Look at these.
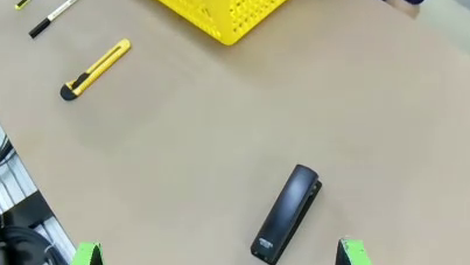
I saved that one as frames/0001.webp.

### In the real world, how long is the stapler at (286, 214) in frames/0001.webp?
117 mm

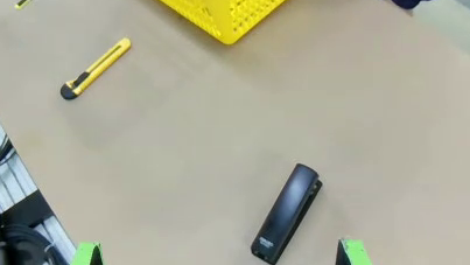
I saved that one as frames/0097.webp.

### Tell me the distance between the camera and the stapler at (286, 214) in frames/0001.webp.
460 mm

